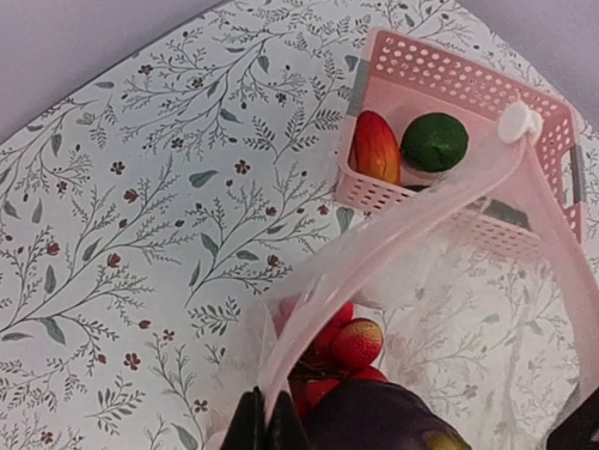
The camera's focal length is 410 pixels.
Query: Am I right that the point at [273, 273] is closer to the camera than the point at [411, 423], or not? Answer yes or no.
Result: no
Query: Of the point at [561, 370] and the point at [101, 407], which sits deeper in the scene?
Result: the point at [561, 370]
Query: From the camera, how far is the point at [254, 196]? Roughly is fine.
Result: 433 millimeters
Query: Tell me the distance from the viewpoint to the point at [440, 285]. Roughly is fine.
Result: 428 millimeters
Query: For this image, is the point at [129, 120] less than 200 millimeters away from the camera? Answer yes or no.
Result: no
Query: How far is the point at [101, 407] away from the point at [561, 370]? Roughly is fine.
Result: 514 millimeters
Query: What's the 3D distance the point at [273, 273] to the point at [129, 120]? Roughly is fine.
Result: 249 millimeters
